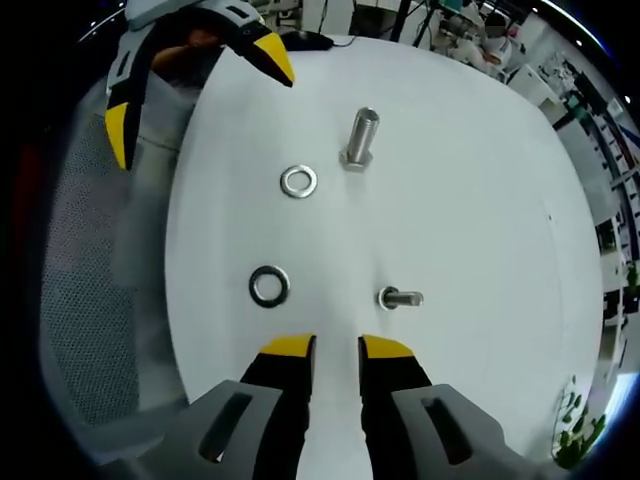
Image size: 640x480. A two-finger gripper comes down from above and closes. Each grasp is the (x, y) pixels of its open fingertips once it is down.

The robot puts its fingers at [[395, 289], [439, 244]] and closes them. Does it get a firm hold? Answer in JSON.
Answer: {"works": false, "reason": "finger_hits_object"}

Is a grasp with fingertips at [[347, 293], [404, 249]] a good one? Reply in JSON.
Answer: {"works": false, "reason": "misses"}

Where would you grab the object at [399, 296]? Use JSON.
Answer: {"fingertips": [[366, 294], [427, 301]]}

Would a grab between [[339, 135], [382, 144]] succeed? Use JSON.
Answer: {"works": true}

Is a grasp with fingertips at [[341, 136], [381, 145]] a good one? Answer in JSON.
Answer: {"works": true}

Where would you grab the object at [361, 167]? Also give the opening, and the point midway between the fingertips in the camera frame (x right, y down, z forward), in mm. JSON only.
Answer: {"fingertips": [[339, 134], [383, 143]], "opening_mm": 40, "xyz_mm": [30, -94, 170]}

